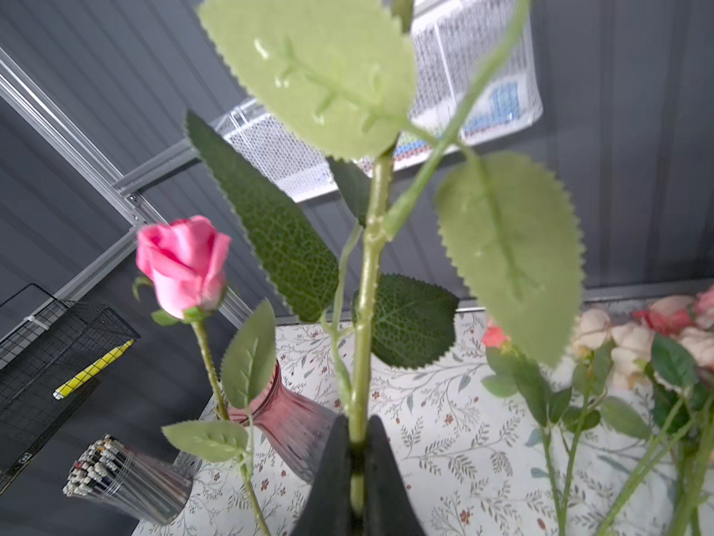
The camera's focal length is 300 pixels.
* **range to pixel x=237, y=213:** 74 mm
* **range to pixel x=211, y=167:** 74 mm
* **range to pixel x=57, y=166:** 631 mm
* **range to pixel x=595, y=41:** 309 mm
* **range to pixel x=93, y=448:** 525 mm
* **range to pixel x=691, y=213:** 385 mm
* **depth reading for pixel x=74, y=382:** 490 mm
